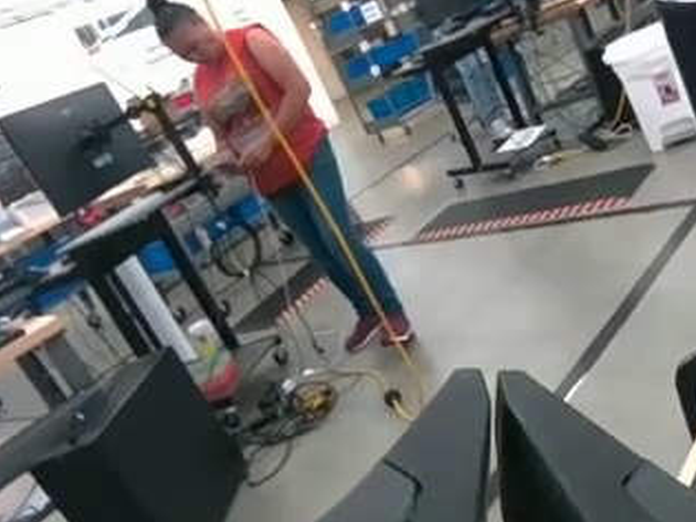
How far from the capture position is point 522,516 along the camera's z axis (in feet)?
0.275

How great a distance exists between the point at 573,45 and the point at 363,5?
167.4 centimetres

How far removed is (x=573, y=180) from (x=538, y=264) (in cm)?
93.2

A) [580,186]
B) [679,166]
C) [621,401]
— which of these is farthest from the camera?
[580,186]

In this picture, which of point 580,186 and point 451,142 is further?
point 451,142

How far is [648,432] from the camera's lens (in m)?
1.811

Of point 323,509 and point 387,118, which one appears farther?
point 387,118

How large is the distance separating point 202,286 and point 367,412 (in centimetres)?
118.3

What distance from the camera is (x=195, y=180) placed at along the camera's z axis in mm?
3168

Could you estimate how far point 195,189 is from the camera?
10.408 feet

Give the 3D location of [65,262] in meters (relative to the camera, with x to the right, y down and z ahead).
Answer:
(-1.136, 0.006, 3.039)

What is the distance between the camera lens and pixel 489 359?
2557 mm

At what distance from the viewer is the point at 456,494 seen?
66 mm

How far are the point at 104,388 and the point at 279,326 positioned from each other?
135.5 cm

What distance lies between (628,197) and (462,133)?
4.963 ft

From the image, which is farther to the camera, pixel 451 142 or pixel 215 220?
pixel 451 142

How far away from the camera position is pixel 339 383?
296.2 centimetres

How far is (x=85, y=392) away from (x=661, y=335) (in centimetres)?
190.5

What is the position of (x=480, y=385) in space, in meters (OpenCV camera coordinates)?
(0.018, 0.017, 0.096)

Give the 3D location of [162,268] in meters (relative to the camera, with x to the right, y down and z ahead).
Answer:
(-0.965, 0.043, 3.900)

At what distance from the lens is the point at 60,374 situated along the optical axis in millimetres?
2760

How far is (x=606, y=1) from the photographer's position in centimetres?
454.9

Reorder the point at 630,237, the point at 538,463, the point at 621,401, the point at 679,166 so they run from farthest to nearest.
the point at 679,166
the point at 630,237
the point at 621,401
the point at 538,463
